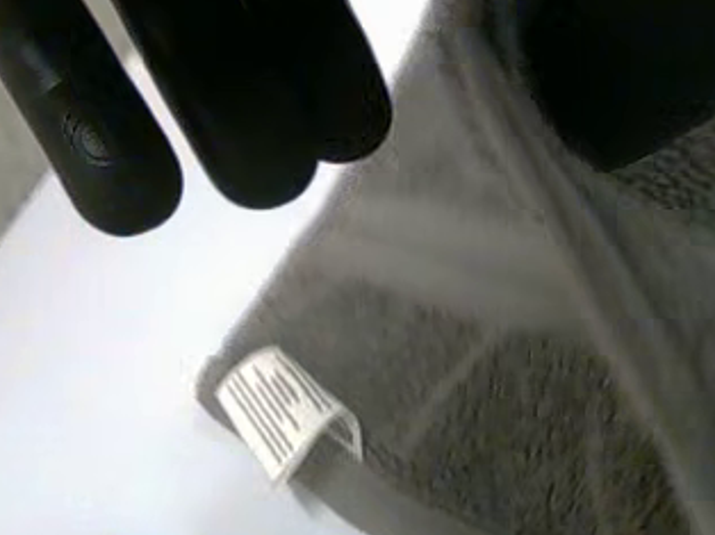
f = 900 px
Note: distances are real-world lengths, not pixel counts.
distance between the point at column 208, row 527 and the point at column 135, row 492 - 5.2 cm.
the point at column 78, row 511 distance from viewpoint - 36.9 cm.
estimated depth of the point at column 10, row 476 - 42.4 cm.
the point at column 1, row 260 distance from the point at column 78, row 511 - 27.0 cm.
